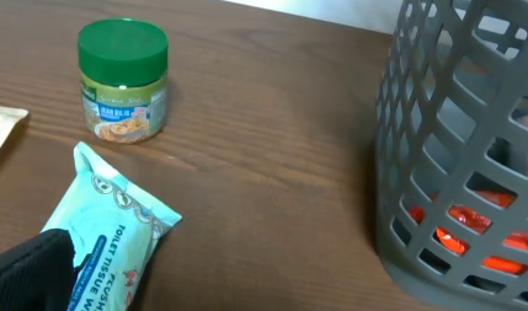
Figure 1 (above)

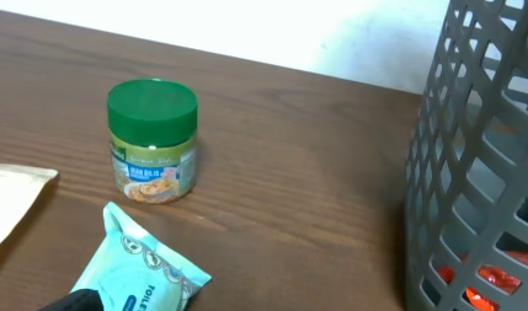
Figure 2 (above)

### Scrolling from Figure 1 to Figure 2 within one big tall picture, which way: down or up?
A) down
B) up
B

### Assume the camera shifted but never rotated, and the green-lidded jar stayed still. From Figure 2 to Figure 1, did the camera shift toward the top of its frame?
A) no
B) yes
A

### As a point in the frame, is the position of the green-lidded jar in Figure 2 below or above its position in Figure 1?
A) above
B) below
B

